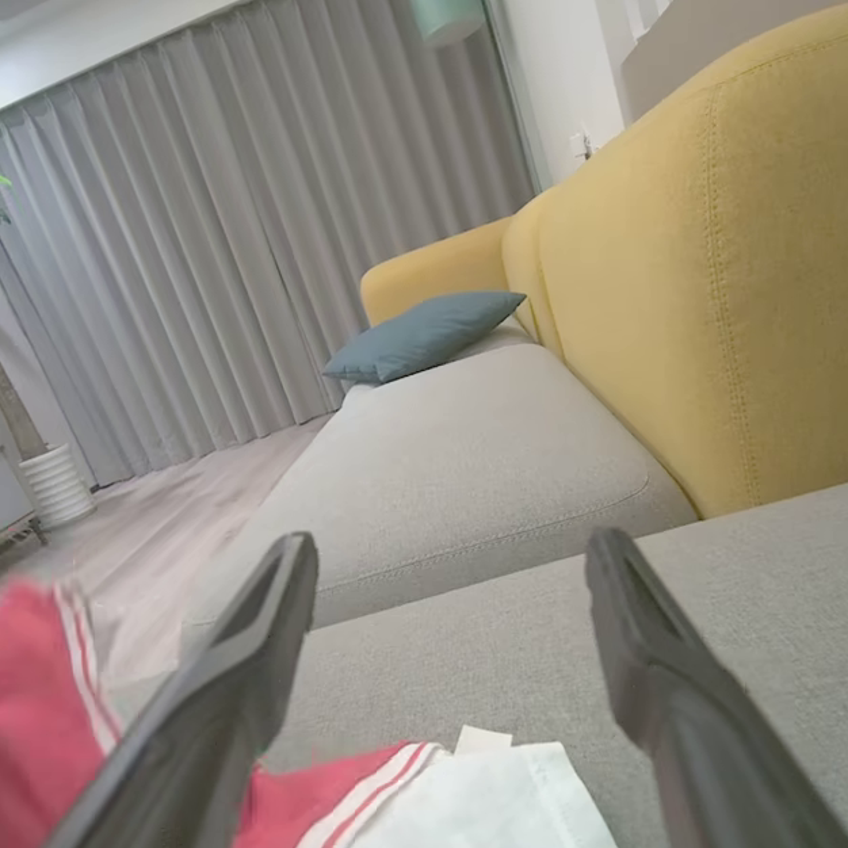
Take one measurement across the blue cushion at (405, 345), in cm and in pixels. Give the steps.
True size ≈ 52.0 cm
Edges: (339, 379), (511, 293)
Size in pixels = √((511 − 339)² + (379 − 293)²) = 192 px
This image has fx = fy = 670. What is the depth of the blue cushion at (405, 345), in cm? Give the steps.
Distance from the camera = focal length × true size / size in pixels = 670 × 52.0 / 192 = 181.5 cm
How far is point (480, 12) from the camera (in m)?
2.814
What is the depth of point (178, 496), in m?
3.044
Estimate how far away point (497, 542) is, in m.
0.642
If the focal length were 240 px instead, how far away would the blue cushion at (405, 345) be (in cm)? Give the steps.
Distance from the camera = focal length × true size / size in pixels = 240 × 52.0 / 192 = 65.0 cm
